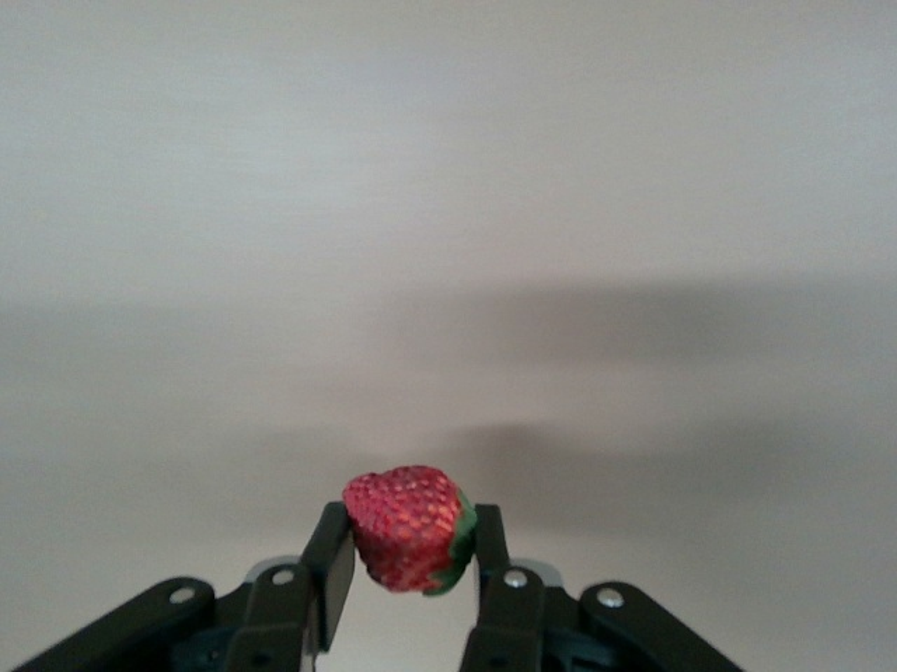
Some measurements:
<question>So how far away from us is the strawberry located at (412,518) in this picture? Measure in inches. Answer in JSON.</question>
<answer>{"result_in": 5.5}</answer>
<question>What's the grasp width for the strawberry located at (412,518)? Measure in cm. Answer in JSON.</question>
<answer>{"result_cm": 3.3}</answer>
